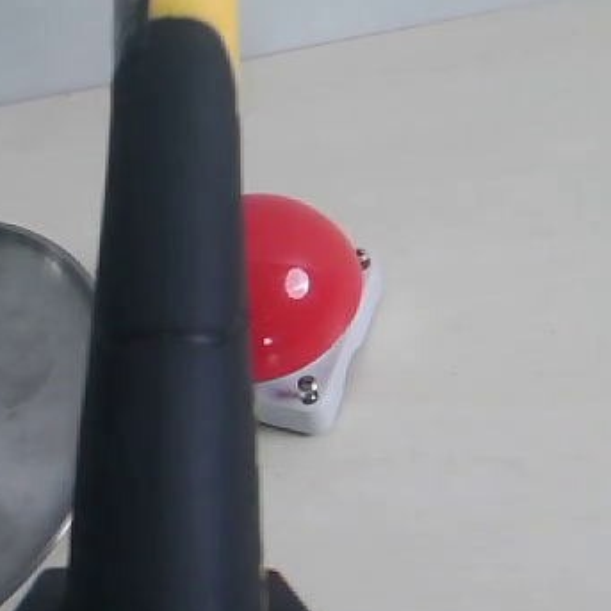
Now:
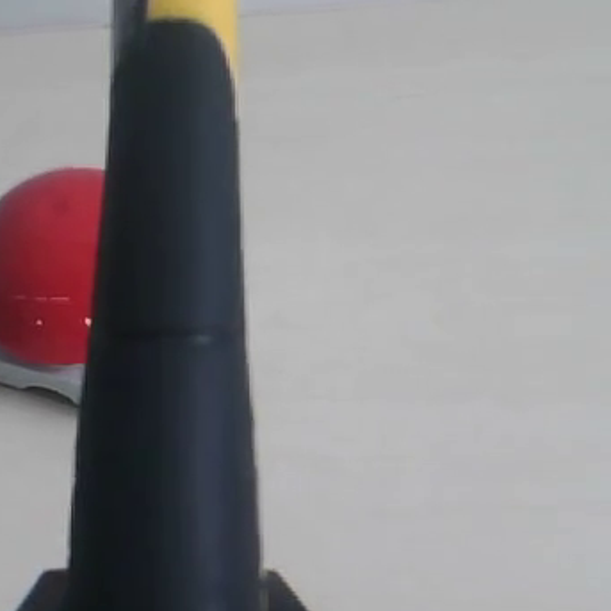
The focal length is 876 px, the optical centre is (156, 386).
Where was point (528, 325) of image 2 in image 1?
out of view
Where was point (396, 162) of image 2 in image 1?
[573, 162]
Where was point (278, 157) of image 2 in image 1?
[446, 167]
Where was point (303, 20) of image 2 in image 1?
[463, 28]
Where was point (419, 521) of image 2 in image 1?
out of view
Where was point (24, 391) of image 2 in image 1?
hidden
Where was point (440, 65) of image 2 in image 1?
out of view
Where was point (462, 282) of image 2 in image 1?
out of view
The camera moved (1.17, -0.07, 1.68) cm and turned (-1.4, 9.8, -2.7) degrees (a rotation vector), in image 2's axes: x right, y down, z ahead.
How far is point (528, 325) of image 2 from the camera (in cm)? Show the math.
Same point in image 1: out of view, so can't triangulate
Estimated depth ≈ 35.3 cm
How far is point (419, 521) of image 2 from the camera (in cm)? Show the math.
Same point in image 1: out of view, so can't triangulate
Estimated depth ≈ 31.7 cm
